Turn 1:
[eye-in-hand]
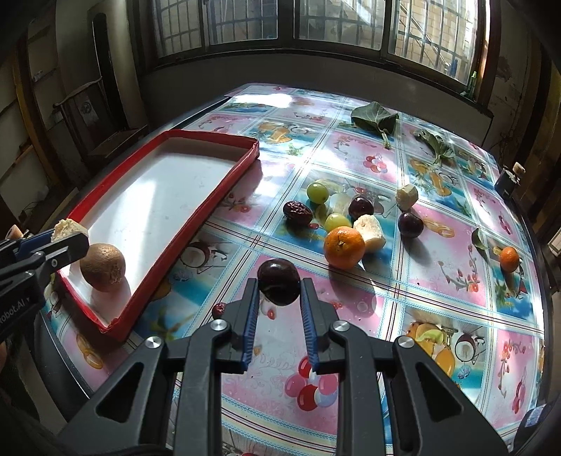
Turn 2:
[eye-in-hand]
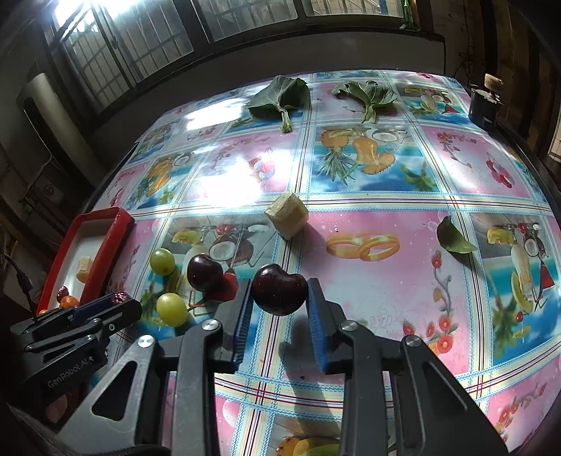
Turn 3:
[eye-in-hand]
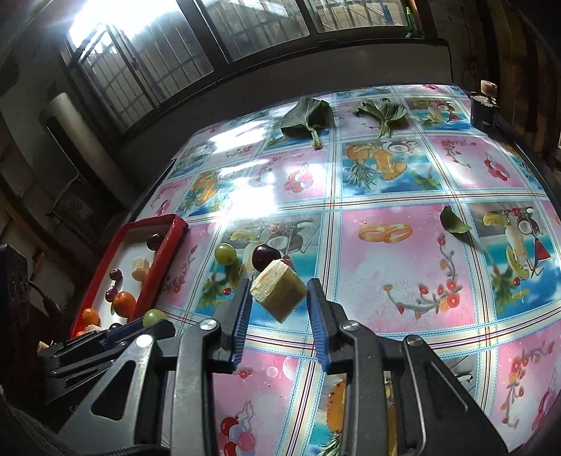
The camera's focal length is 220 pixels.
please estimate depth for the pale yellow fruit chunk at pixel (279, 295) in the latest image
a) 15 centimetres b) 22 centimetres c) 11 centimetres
c) 11 centimetres
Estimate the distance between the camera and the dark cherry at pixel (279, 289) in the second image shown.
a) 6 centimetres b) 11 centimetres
b) 11 centimetres
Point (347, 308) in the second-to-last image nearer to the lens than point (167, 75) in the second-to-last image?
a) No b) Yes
b) Yes
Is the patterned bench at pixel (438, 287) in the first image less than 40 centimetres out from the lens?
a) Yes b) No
a) Yes
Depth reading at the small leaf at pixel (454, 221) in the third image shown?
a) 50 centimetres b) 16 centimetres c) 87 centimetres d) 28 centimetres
b) 16 centimetres
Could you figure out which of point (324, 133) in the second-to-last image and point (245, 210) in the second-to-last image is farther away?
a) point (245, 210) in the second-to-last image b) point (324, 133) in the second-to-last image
b) point (324, 133) in the second-to-last image
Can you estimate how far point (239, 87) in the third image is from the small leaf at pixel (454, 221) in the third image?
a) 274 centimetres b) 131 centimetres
b) 131 centimetres
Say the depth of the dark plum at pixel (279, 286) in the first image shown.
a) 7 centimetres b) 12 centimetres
b) 12 centimetres
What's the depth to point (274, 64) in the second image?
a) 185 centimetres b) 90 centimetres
b) 90 centimetres
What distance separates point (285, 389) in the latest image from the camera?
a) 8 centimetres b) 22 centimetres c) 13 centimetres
c) 13 centimetres
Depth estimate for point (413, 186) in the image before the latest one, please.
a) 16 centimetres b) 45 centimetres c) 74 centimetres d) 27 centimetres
a) 16 centimetres
